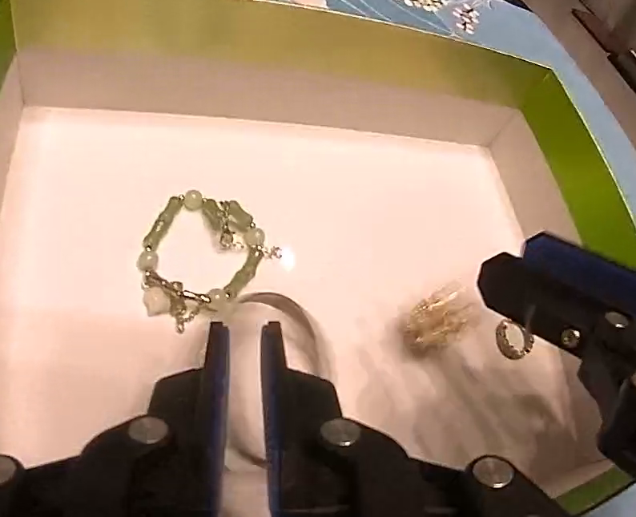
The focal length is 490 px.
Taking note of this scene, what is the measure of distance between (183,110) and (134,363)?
0.121 meters

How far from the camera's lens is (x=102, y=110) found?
20.6 centimetres

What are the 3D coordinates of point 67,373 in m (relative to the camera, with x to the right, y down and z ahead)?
(-0.086, 0.042, 0.154)

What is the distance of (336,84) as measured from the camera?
0.222m

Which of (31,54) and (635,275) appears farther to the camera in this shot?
(31,54)

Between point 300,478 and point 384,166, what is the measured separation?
0.202 metres

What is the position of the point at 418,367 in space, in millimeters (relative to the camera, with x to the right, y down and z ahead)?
(44, 47, 206)

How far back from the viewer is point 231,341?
18.2cm

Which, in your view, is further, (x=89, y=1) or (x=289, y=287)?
(x=289, y=287)

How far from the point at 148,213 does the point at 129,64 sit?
65mm

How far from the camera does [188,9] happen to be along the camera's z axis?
16.8cm

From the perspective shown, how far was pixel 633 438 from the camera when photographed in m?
0.078

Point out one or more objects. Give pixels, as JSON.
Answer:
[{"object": "silver bangle", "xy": [300, 324]}]

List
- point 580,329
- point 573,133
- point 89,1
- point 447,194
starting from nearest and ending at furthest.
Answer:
1. point 580,329
2. point 89,1
3. point 573,133
4. point 447,194

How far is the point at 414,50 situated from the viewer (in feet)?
0.691

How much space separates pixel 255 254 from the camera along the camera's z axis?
202 mm

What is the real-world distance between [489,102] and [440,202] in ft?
0.208

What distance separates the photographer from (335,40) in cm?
19.8
